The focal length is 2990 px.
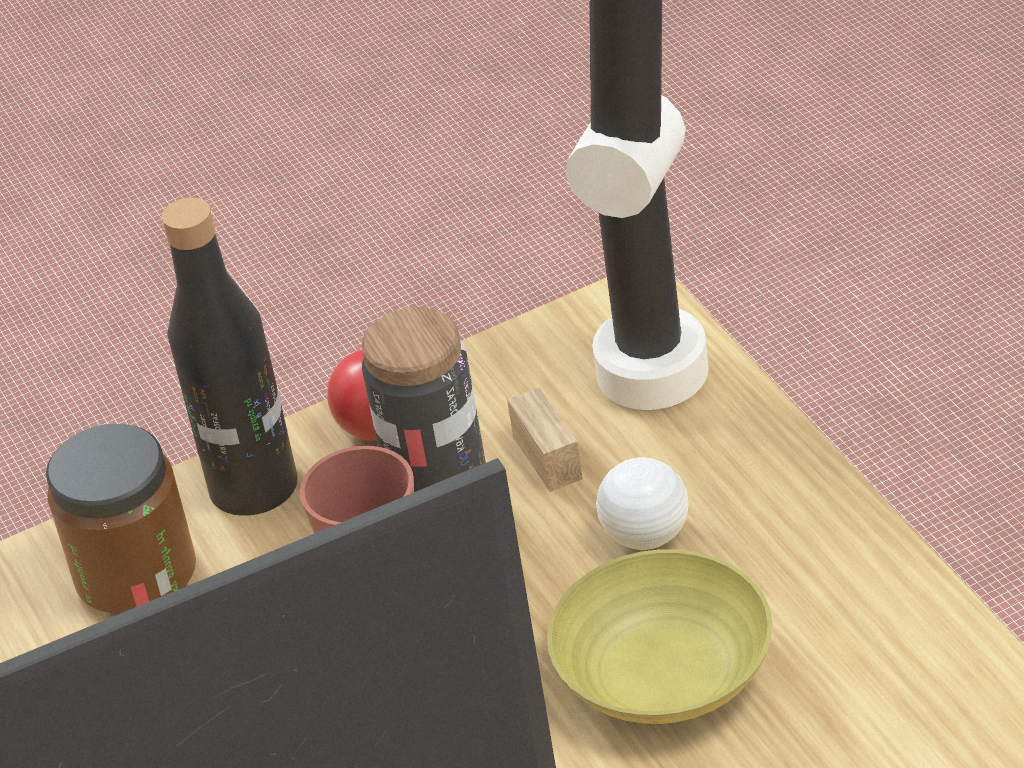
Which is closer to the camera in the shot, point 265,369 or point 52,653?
point 52,653

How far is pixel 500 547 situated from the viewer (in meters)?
1.314

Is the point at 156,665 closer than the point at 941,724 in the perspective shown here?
Yes

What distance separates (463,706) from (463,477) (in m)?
0.132

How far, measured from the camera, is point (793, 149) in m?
3.161

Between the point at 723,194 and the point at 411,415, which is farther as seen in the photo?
the point at 723,194

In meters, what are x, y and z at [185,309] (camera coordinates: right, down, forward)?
(-0.203, -0.046, 1.863)

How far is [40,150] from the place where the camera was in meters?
3.324

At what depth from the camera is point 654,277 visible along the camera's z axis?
1.933m

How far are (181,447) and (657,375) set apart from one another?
1050 mm

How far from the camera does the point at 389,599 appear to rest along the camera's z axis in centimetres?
130.2

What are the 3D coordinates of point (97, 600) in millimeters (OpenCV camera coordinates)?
(-263, 137, 1899)

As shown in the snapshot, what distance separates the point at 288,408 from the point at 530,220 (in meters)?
0.354

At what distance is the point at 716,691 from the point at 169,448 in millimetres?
1233

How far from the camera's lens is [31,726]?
4.112 feet

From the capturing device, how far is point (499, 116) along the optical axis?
3267 mm

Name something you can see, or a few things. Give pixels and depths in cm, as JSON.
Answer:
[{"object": "jar", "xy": [119, 517], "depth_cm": 185.1}, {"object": "ball", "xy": [642, 503], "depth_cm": 185.6}]

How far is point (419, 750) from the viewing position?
53.83 inches
